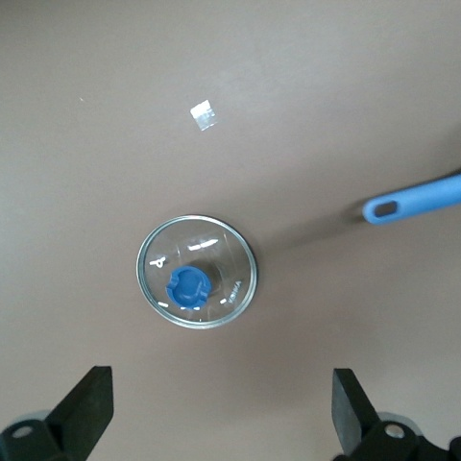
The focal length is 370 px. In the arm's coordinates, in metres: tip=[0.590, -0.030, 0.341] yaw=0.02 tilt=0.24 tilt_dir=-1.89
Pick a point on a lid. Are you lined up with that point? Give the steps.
Lid: pixel (195, 272)
Going straight down, the gripper lands at: (260, 200)
Error right in the picture: about -0.084 m
Error up in the picture: about -0.085 m
Picture right, in the arm's axes = (cos(yaw), sin(yaw)) = (cos(0.02), sin(0.02)) = (1.000, 0.020)
Picture up, in the arm's axes = (-sin(yaw), cos(yaw)) = (-0.020, 1.000)
Move = error right * picture right + error up * picture up = -0.084 * (1.000, 0.020) + (-0.085) * (-0.020, 1.000) = (-0.082, -0.087) m
Goal = tip + move = (0.590, -0.030) + (-0.082, -0.087) = (0.508, -0.117) m
Length of the move = sqrt((-0.082)^2 + (-0.087)^2) = 0.120 m
Lined up (within 0.02 m)? 0.120 >= 0.02, so no
